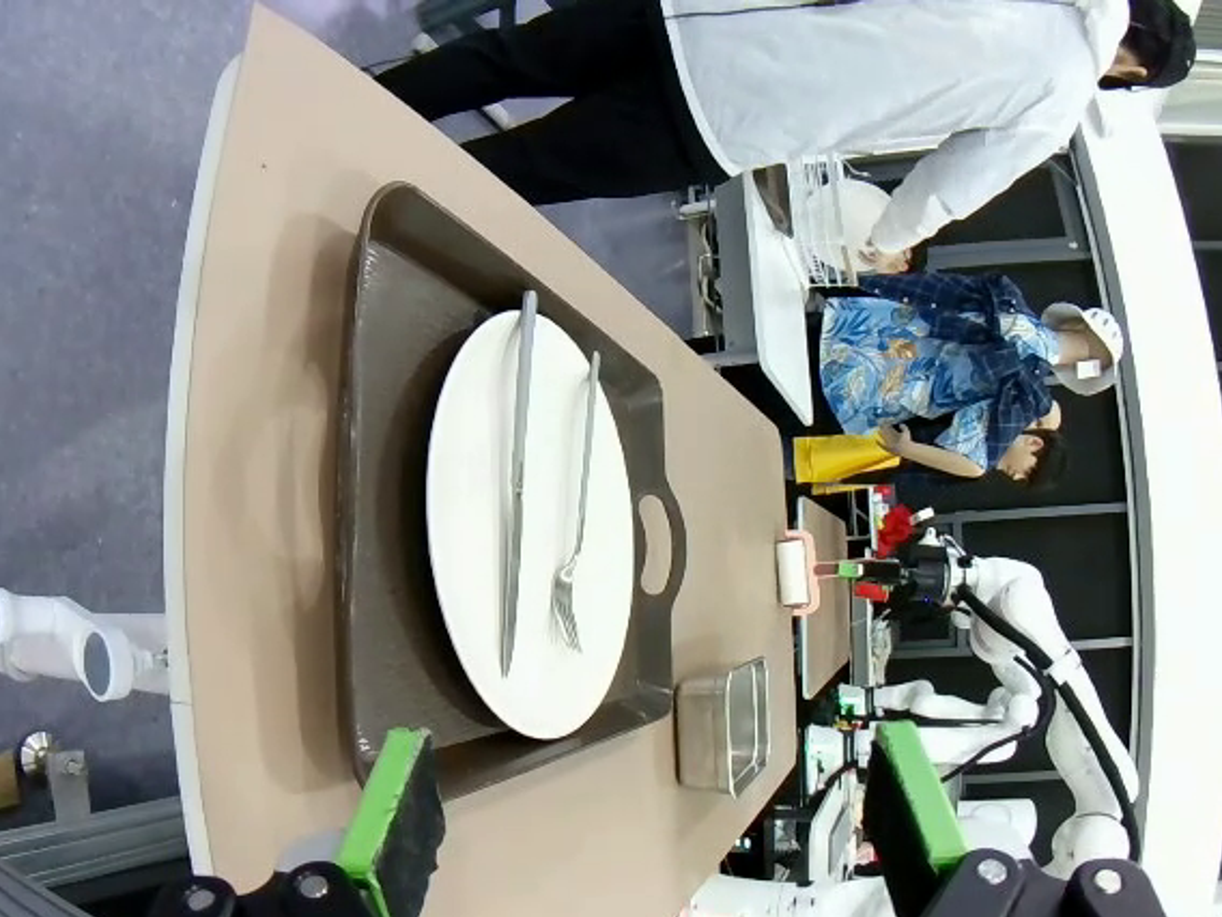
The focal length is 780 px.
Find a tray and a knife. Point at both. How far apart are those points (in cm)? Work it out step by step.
Tray: at (427, 280), depth: about 39.6 cm
Knife: at (528, 300), depth: about 44.0 cm
Difference across the image: about 4.9 cm
Depth difference = 44.0 - 39.6 = 4.4 cm
Straight-line distance = sqrt(difference across the image^2 + depth difference^2) = sqrt(4.9^2 + 4.4^2) = 6.6 cm
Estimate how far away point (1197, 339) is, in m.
3.73
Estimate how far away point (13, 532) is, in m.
0.82
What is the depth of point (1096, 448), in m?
4.10
